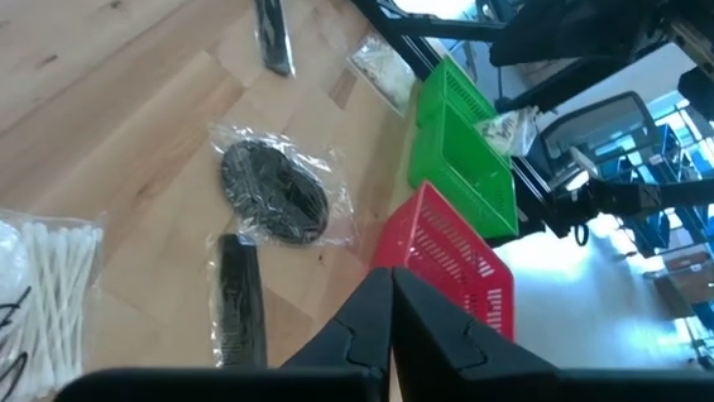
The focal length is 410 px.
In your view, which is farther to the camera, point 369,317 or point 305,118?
point 305,118

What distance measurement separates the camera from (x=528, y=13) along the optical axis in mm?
236

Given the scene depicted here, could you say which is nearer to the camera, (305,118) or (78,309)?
(78,309)

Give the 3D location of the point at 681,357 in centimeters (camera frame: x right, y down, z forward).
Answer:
(351.2, 168.9, 432.1)

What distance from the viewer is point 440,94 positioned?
516mm

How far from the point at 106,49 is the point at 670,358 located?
523.0 centimetres

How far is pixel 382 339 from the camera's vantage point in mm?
65

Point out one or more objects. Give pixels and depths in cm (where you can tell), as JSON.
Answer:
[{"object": "clear sleeve", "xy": [240, 297]}, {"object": "clear packet", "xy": [272, 190]}, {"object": "cotton-swab packet", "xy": [38, 312], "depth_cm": 17.1}]

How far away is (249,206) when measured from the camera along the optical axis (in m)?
0.295

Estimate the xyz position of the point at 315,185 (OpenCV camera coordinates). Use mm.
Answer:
(-36, -13, 354)

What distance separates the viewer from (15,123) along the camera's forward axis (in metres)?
0.213

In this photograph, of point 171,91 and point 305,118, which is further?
point 305,118

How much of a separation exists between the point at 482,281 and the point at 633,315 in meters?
4.195

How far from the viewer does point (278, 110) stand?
36.6 cm

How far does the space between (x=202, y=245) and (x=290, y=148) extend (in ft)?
0.414

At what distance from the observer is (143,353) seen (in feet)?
0.681

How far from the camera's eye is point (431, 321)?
0.238 feet

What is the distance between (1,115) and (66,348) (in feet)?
0.413
